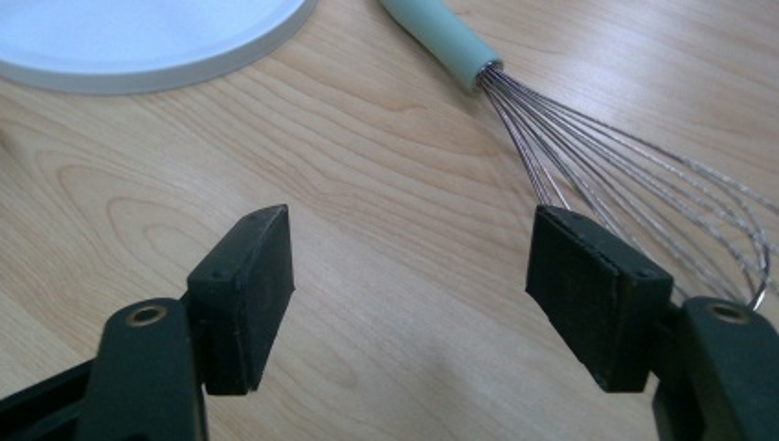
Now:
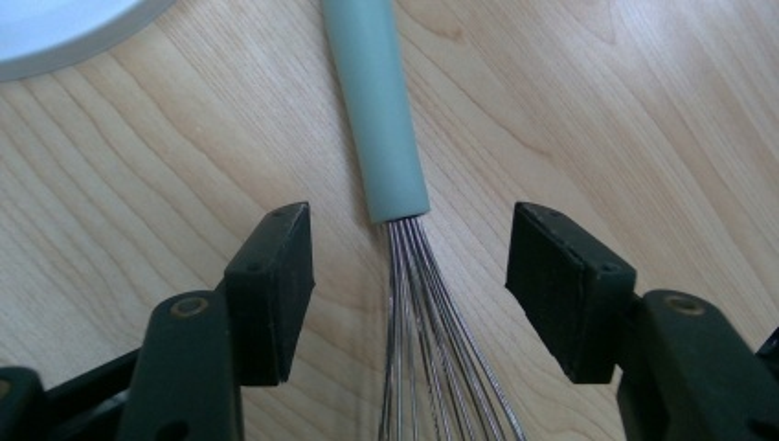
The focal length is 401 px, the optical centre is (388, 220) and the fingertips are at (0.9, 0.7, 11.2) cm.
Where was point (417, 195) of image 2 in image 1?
[485, 50]
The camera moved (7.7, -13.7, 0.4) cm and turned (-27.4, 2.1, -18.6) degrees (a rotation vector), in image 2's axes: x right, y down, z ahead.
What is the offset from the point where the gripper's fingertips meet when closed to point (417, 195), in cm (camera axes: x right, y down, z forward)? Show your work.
Same point in image 1: (485, 50)
Lens distortion: small
Without the rotation = (485, 50) rotated by (27.4, -2.1, 18.6) degrees = (611, -189)
Parallax in y = -189 - 195 = -384 px
Pixels from centre = -189 - 220 = -409 px
Depth = (focal length · move down - pixels from centre · move ahead) / parallax = (401 · (-13.7) - (-409) · 0.4) / (-384) = (-5493.7 - (-163.6)) / (-384) = -5330.1 / (-384) = 13.9 cm
Right of the camera = (x - centre x) · depth / focal length = (417 - 388) · 13.9 / 401 = 1.0 cm
Down from the camera = (y - centre y) · depth / focal length = (195 - 220) · 13.9 / 401 = -0.9 cm
From the fingertips = (right, down, depth) - fingertips = (1.0, -0.9, 13.9) - (0.9, 0.7, 11.2) = (0.1, -1.6, 2.7) cm
Is that point where the fingertips would close? no
